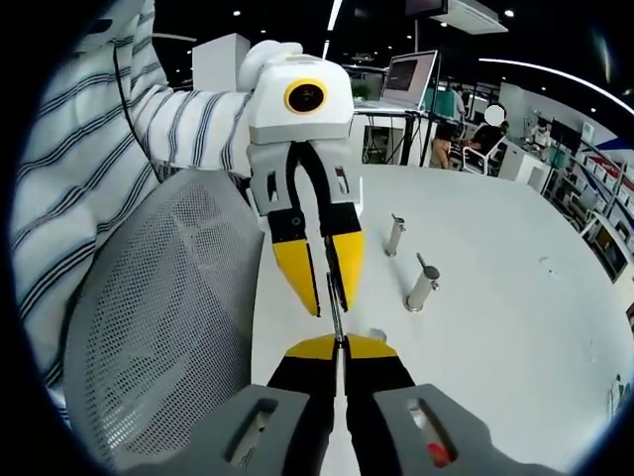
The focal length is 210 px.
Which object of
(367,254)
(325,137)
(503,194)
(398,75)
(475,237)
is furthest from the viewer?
(398,75)

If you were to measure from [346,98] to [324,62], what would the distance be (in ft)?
0.099

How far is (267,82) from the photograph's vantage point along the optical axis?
3.80 inches

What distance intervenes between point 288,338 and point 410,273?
187mm

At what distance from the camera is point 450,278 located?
27.6 cm

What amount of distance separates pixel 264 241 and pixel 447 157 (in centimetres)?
219.1

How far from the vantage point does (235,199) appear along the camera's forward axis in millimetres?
314

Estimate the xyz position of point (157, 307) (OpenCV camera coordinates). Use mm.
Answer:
(-173, 65, 149)

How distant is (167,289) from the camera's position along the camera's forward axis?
0.171m

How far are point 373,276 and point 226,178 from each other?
0.275 m

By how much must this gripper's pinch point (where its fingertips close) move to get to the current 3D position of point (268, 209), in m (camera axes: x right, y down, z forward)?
(-0.043, -0.083, 0.002)

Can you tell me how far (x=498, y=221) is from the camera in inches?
15.69

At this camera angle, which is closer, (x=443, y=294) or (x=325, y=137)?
(x=325, y=137)

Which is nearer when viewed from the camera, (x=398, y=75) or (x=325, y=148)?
(x=325, y=148)

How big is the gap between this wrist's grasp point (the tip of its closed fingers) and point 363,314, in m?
0.119

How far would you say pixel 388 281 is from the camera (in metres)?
0.275

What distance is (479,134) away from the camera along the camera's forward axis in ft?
5.425

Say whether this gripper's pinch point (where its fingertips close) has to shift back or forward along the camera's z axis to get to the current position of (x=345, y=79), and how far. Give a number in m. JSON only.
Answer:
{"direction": "back", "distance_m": 0.020}

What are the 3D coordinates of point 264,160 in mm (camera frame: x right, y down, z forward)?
(-47, -60, 139)

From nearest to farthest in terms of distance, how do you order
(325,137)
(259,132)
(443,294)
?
1. (259,132)
2. (325,137)
3. (443,294)

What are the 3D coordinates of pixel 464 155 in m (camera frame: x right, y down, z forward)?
(1.388, -0.908, 1.724)

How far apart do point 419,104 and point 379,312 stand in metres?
0.642

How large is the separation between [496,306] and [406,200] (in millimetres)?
291

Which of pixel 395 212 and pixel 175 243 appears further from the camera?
pixel 395 212

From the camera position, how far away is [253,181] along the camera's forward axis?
0.440 feet

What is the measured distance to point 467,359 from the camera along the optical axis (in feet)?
0.593

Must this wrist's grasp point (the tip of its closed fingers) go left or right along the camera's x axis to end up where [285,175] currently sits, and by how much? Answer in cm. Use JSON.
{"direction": "left", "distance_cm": 3.5}
